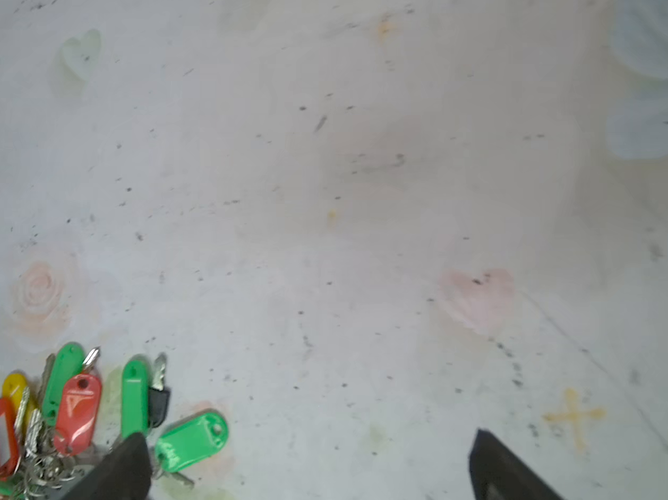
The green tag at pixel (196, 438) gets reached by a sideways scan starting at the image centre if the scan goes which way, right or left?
left
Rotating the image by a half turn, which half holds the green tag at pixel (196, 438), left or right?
right
